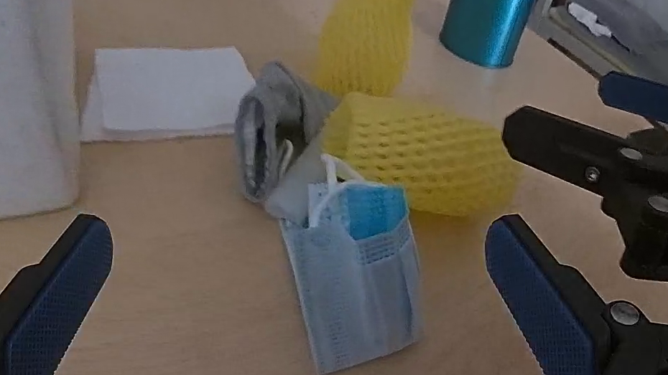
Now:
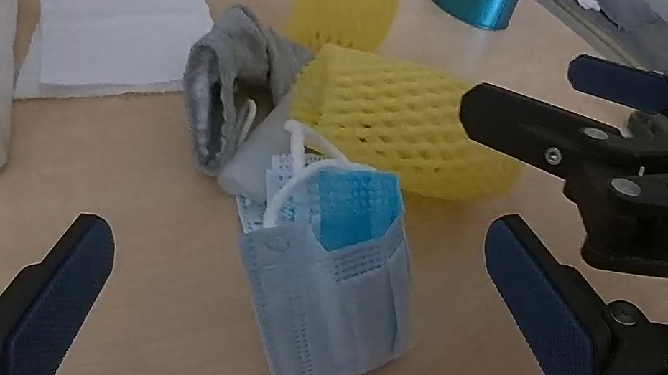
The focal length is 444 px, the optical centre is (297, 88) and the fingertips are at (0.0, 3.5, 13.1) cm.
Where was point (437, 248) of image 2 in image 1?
[446, 259]
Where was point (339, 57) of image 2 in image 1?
[360, 102]
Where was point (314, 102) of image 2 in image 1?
[340, 140]
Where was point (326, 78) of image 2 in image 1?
[349, 120]
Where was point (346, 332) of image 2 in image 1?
[371, 313]
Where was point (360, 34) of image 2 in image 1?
[377, 81]
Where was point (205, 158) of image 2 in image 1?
[253, 188]
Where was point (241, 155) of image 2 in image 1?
[282, 185]
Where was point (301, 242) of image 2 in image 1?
[337, 237]
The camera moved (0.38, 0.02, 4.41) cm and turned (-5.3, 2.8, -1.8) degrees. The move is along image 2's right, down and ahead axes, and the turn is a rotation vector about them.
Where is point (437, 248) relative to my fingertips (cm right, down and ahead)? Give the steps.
Match in image 1: (446, 259)
Lens distortion: too large to triangulate
Depth: about 18.9 cm
Right of the camera: about 6.5 cm
Down from the camera: about 7.4 cm
From the fingertips = (right, down, depth) - fingertips = (6.5, 7.4, 18.9) - (0.0, 3.5, 13.1) = (6.5, 3.9, 5.8) cm
Between the fingers? no
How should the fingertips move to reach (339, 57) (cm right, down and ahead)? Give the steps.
Match in image 1: (360, 102)
Lens distortion: small
Corrected for the turn = (360, 102) rotated by (5.3, -2.8, 1.8) degrees = (338, 63)
Parallax in y = 63 - 57 = 6 px, too small to triangulate
Depth: about 18.4 cm
Right of the camera = (x - centre x) * depth / focal length = (339 - 297) * 18.4 / 444 = 1.7 cm
Down from the camera = (y - centre y) * depth / focal length = (57 - 88) * 18.4 / 444 = -1.3 cm
From the fingertips = (right, down, depth) - fingertips = (1.7, -1.3, 18.4) - (0.0, 3.5, 13.1) = (1.7, -4.8, 5.3) cm
Between the fingers? no
